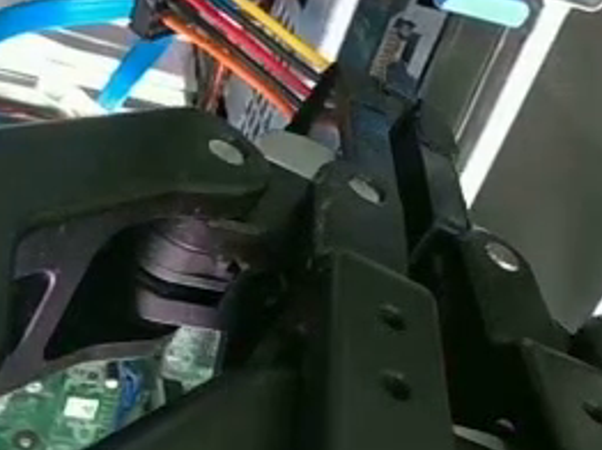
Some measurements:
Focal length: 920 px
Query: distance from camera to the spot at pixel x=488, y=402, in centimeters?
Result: 10.5
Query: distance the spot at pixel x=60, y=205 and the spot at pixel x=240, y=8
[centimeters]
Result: 7.8
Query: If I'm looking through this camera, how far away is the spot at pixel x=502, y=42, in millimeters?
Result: 181
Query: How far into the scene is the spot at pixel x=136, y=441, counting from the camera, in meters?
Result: 0.074
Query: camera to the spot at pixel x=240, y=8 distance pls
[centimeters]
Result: 15.6
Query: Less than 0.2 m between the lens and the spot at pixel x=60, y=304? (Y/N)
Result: Y
